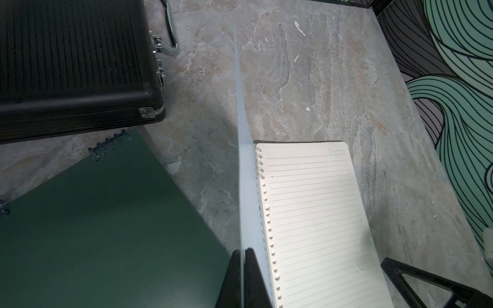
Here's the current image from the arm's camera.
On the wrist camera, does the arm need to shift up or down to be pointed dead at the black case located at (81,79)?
Up.
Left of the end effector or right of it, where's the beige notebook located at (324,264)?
Right.
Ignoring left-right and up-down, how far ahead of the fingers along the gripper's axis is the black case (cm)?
11.5 cm.
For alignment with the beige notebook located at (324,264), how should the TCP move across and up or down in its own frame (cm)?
11.5 cm to the right; 15.1 cm down.
